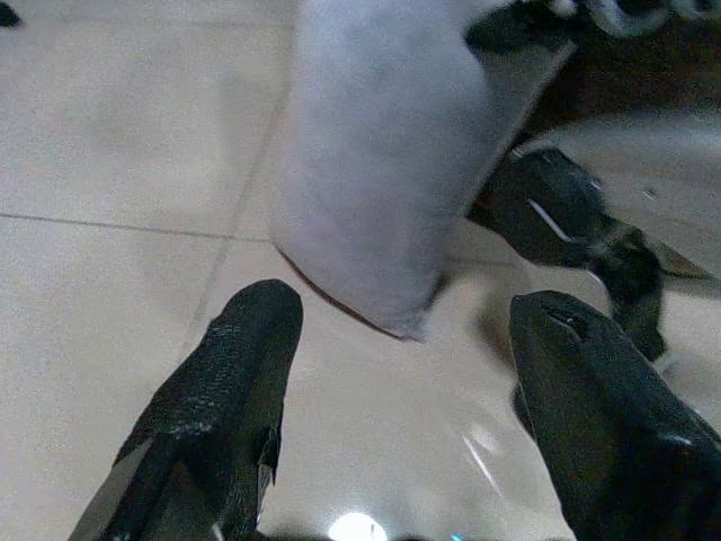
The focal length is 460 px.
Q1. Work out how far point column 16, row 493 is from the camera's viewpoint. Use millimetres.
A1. Approximately 515 mm

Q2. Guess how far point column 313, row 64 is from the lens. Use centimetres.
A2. Approximately 41.4 cm

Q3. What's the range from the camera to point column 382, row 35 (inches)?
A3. Approximately 14.5 in

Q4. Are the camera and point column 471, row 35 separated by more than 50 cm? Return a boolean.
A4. False

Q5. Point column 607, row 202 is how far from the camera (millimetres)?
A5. Approximately 291 mm

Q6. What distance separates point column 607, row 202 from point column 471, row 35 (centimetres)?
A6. Approximately 15.9 cm

